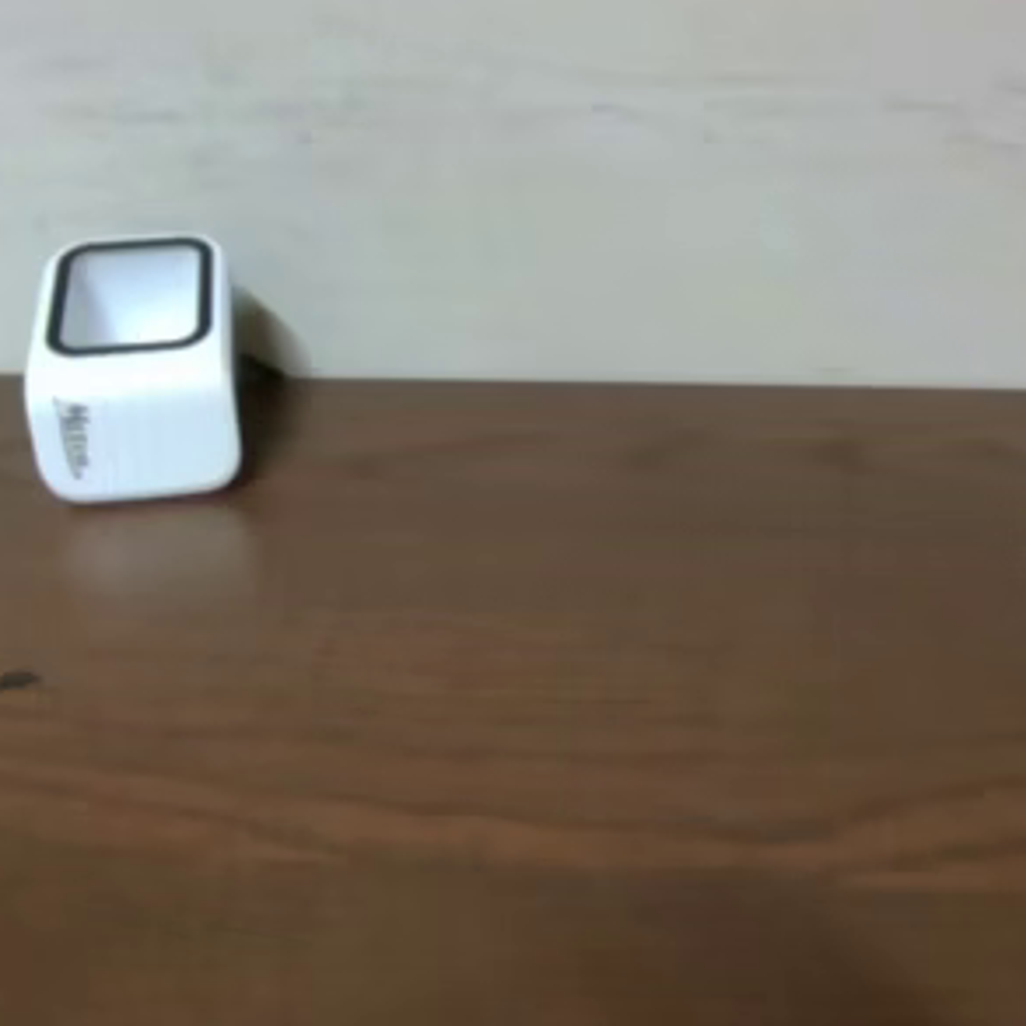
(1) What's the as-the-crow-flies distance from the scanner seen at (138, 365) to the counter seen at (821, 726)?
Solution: 315 mm
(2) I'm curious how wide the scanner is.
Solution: 86 mm
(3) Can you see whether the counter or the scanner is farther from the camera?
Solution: the scanner
